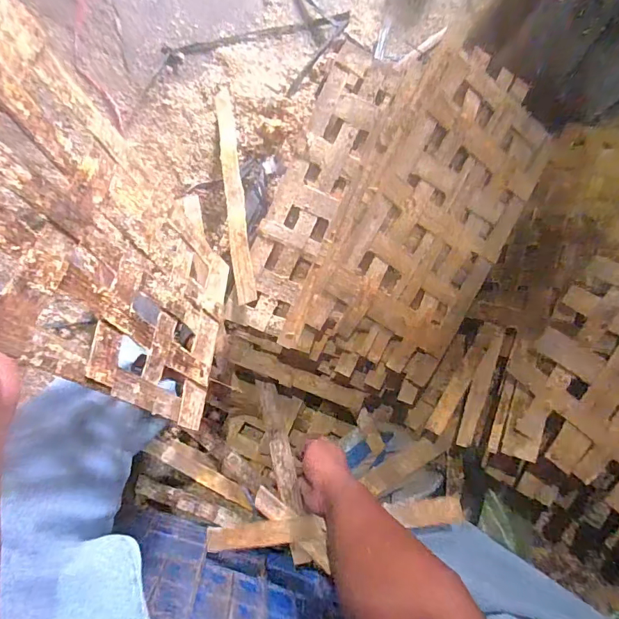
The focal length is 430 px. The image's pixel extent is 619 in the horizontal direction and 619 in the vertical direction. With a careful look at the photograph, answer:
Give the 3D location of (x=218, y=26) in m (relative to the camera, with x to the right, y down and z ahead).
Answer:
(-0.163, -0.509, 0.781)

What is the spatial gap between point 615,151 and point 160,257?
76.0 cm

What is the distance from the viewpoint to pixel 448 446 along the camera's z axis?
699 mm

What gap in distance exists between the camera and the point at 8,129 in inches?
11.76

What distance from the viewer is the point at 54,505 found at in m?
0.400

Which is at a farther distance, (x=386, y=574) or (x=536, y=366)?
(x=536, y=366)

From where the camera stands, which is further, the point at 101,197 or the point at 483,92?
the point at 483,92

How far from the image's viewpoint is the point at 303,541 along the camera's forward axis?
0.609 metres

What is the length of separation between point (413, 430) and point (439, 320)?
221 millimetres

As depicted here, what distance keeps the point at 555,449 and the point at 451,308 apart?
0.780 ft

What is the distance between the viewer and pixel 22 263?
309 mm

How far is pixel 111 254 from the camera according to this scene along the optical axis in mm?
394

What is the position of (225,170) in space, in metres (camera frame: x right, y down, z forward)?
(-0.137, -0.228, 0.711)

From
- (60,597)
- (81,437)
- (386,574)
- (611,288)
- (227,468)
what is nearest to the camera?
(60,597)

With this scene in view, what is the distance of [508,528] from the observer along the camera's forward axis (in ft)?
2.427

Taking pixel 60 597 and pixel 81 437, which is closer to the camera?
pixel 60 597

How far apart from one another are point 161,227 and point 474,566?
0.525m

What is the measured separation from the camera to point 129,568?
1.306ft

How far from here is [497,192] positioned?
654 millimetres

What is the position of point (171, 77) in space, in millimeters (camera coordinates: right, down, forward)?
(-244, -410, 768)

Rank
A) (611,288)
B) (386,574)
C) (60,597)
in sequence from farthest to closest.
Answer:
1. (611,288)
2. (386,574)
3. (60,597)

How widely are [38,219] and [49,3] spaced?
66.2 centimetres

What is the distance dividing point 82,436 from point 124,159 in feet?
0.958
